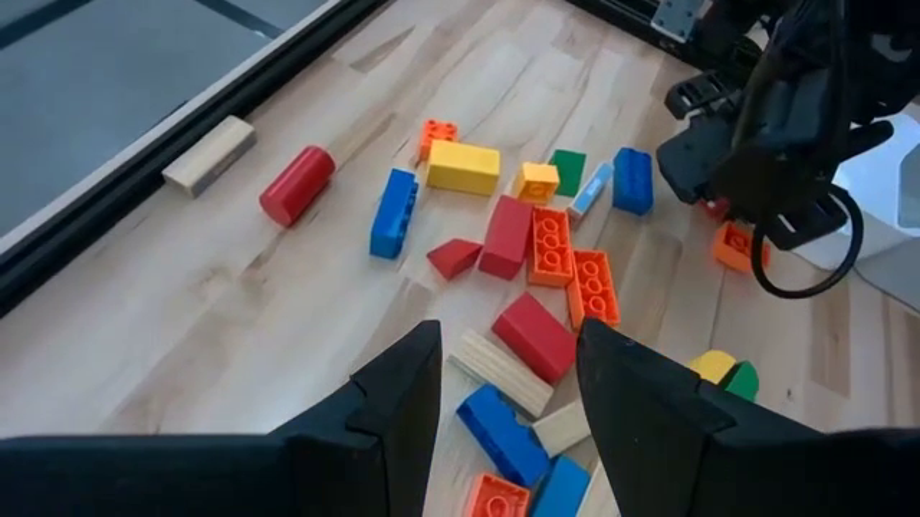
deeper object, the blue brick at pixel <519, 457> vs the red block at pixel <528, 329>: The red block.
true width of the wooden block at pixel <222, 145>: 2.9 cm.
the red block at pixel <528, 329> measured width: 3.8 cm.
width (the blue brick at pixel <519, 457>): 2.8 cm.
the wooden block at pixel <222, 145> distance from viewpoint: 36.8 cm.
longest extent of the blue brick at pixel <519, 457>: 6.5 cm.
